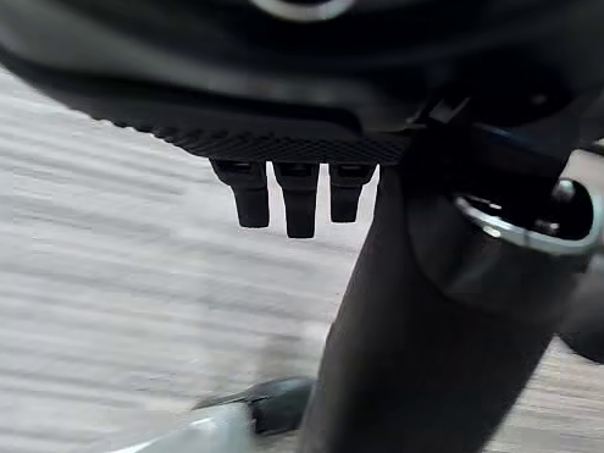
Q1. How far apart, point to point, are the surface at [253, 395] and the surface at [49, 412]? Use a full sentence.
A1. The straight-line distance between the surface at [253, 395] and the surface at [49, 412] is 26.6 centimeters.

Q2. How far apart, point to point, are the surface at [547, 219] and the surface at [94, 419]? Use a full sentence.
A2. The straight-line distance between the surface at [547, 219] and the surface at [94, 419] is 62.7 centimeters.

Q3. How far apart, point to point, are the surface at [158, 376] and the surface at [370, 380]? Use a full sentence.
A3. The straight-line distance between the surface at [158, 376] and the surface at [370, 380] is 54.5 centimeters.

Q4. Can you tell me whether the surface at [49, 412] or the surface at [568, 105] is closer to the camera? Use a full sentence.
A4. Checking the surface at [49, 412] against the surface at [568, 105], the one with less depth is the surface at [568, 105].

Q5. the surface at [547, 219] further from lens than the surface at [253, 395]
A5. no

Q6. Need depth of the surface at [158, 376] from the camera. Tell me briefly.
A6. The surface at [158, 376] is at a depth of 55.9 centimeters.

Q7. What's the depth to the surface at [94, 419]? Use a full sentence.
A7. Judging by eye, the surface at [94, 419] is 53.4 centimeters from the camera.

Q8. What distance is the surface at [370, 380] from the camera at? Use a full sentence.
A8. In this image, the depth of the surface at [370, 380] is roughly 9.4 centimeters.

